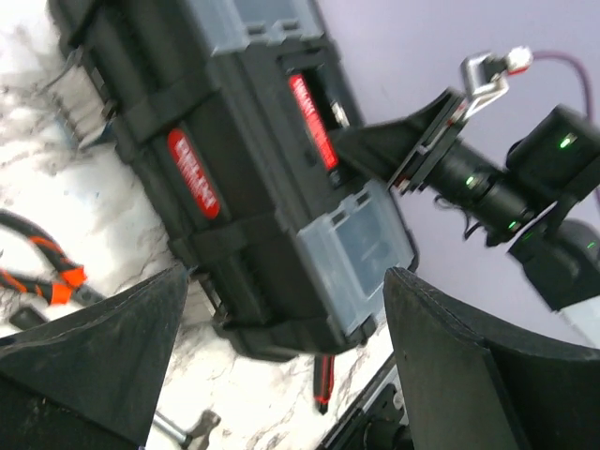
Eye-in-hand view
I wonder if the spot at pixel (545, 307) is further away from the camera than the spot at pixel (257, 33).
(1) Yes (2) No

(1)

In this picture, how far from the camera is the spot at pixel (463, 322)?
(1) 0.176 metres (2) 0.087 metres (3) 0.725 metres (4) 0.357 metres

(2)

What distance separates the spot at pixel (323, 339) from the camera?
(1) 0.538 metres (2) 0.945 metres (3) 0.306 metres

(3)

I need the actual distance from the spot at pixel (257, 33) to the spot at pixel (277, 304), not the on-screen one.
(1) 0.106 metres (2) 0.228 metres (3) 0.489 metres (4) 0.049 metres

(2)

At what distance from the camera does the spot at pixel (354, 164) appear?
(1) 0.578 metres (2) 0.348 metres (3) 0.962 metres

(2)

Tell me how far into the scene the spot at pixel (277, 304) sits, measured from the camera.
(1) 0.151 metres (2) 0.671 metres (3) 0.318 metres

(3)

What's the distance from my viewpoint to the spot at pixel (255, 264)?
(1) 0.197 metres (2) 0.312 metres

(2)

